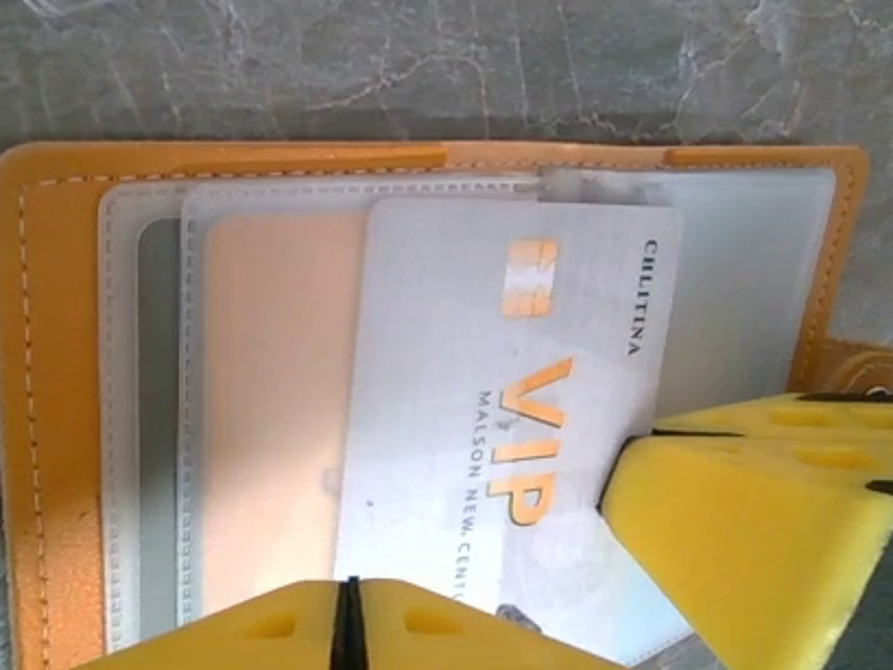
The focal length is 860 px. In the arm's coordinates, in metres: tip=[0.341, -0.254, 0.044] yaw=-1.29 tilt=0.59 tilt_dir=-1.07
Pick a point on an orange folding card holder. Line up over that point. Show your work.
Orange folding card holder: at (53, 431)
Spot straight below the gripper: (243, 512)
Gap right in the picture ≈ -0.022 m
Gap up in the picture ≈ 0.018 m
Picture right, in the arm's axes = (cos(yaw), sin(yaw)) = (cos(-1.29), sin(-1.29)) = (0.277, -0.961)
Picture up, in the arm's axes = (-sin(yaw), cos(yaw)) = (0.961, 0.277)
Move = gap right * picture right + gap up * picture up = -0.022 * (0.277, -0.961) + 0.018 * (0.961, 0.277) = (0.011, 0.026) m
New position = tip + move = (0.341, -0.254) + (0.011, 0.026) = (0.352, -0.228) m
Distance to move = sqrt(0.011^2 + 0.026^2) = 0.028 m
Lined up before moving (within 0.02 m)? 0.028 >= 0.02, so no
